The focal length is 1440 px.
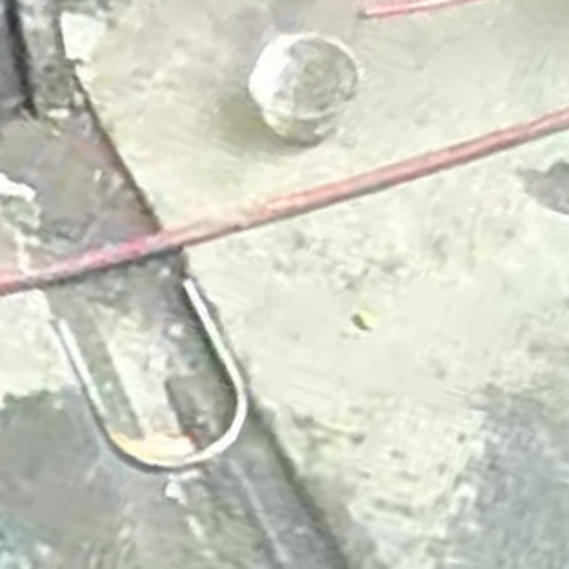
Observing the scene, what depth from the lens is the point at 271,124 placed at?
3.156 feet

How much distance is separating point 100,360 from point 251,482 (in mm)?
125

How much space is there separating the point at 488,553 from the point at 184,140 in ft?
1.176

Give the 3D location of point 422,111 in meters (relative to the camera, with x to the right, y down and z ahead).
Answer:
(0.095, -0.119, 0.981)

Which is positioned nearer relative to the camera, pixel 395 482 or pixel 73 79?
pixel 395 482

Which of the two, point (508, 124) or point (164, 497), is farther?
point (508, 124)

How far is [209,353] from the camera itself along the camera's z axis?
87.7 centimetres

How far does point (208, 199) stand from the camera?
3.118 ft

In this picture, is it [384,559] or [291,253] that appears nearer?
[384,559]

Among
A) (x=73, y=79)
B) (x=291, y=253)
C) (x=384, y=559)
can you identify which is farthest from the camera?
(x=73, y=79)

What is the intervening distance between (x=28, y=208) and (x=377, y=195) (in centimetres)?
22.7

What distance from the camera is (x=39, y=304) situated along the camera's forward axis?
0.899 metres

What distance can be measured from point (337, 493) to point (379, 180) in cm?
22.7

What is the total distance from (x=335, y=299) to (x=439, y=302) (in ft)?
0.211

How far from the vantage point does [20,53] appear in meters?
0.959

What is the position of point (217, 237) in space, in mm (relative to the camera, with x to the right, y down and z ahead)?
(-43, -30, 921)

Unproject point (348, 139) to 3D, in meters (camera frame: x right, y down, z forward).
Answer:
(0.042, -0.097, 0.957)

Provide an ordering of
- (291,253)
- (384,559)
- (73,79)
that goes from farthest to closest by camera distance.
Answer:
(73,79), (291,253), (384,559)

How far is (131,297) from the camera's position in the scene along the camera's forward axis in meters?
0.904

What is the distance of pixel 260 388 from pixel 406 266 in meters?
0.127

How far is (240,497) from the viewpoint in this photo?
0.823 metres

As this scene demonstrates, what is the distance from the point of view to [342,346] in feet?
2.852

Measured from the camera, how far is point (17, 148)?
3.230 ft
